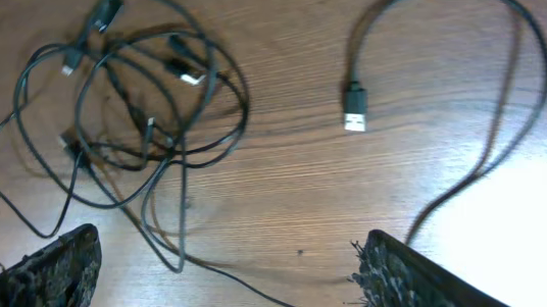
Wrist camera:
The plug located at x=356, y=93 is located 16.6 cm from the end effector's fingertips.
